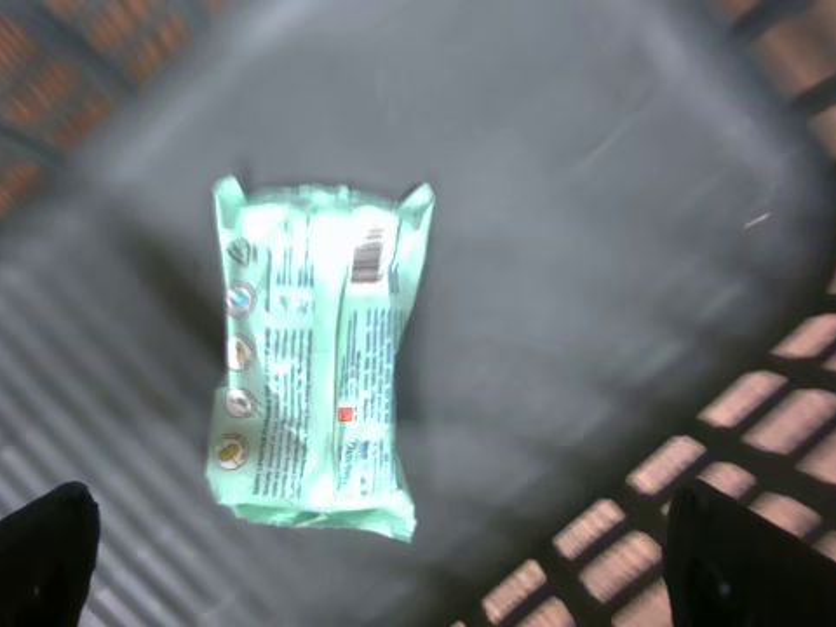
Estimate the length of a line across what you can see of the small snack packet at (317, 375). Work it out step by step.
Actual size ~ 12.8 cm
Endpoints: (312, 526), (325, 187)
Size in pixels = sqrt((325 - 312)**2 + (526 - 187)**2) = 339 px
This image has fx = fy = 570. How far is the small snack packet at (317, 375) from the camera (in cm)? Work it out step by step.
Depth = focal length * actual size / size in pixels = 570 * 12.8 / 339 = 21.5 cm
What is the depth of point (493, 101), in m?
0.221
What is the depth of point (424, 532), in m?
0.233
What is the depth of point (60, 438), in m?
0.232
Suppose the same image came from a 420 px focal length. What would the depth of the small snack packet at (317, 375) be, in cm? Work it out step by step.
Depth = focal length * actual size / size in pixels = 420 * 12.8 / 339 = 15.9 cm
